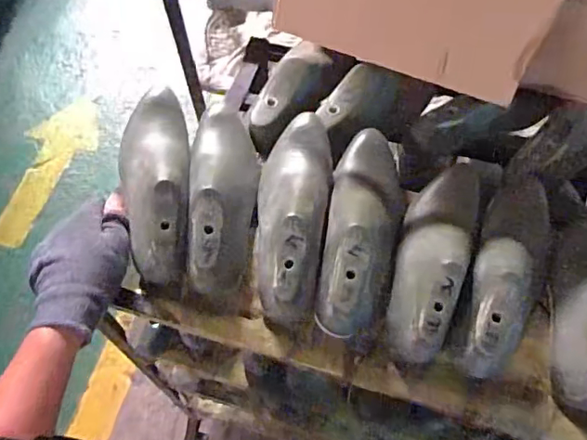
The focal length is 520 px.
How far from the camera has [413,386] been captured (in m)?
0.499

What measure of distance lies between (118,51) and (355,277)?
6.422 feet

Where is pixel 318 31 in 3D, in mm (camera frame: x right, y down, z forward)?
(26, -201, 558)

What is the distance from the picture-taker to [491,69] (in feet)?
1.718

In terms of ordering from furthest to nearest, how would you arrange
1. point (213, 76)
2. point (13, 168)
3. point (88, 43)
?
point (88, 43) > point (13, 168) > point (213, 76)

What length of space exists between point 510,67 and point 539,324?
26.2cm

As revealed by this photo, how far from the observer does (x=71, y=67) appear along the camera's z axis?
2073mm

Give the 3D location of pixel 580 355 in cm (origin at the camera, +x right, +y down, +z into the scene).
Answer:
(26.1, 12.3, 48.6)

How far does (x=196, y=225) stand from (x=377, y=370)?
224mm

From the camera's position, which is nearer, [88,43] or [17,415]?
[17,415]

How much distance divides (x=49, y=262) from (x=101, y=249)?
0.050 meters

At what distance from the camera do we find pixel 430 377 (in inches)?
19.68

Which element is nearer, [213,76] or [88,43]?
[213,76]

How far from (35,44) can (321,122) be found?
6.470ft

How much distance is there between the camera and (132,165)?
0.560 meters

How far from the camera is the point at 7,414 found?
0.437 m

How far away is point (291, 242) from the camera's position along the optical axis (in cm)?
48.5

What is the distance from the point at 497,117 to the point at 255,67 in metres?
0.342

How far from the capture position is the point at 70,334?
473mm

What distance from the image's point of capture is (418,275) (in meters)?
0.506

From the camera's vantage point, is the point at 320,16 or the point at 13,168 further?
the point at 13,168

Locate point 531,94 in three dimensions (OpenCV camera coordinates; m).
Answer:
(0.286, -0.151, 0.637)

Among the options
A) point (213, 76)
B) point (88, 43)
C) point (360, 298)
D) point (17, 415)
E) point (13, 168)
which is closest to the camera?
point (17, 415)
